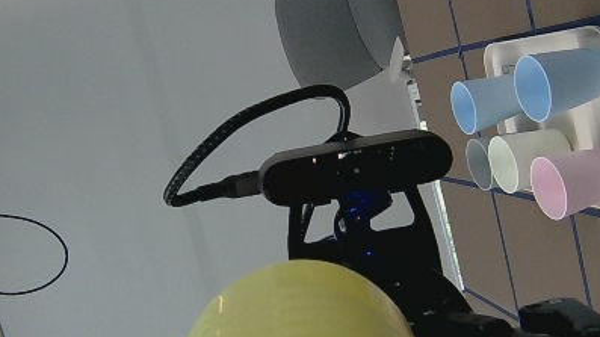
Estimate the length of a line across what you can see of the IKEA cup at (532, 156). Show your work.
Real size ≈ 10.2 cm
Edges: (492, 168), (570, 145)
Size in the image = √((570 - 492)² + (168 - 145)²) = 81 px
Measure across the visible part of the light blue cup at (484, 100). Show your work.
Real size ≈ 6.7 cm
Edges: (478, 79), (492, 125)
Size in the image = √((492 - 478)² + (125 - 79)²) = 48 px
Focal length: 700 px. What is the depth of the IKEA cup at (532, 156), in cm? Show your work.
Distance from the camera = focal length · real size / size in the image = 700 · 10.2 / 81 = 88.1 cm
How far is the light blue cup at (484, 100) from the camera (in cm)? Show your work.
Distance from the camera = focal length · real size / size in the image = 700 · 6.7 / 48 = 97.7 cm
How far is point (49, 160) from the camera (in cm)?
222.1
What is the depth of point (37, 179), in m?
2.227
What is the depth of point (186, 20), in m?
2.186
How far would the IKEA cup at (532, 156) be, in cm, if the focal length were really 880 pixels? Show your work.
Distance from the camera = focal length · real size / size in the image = 880 · 10.2 / 81 = 110.8 cm
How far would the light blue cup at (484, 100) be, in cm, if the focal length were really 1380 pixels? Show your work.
Distance from the camera = focal length · real size / size in the image = 1380 · 6.7 / 48 = 192.6 cm
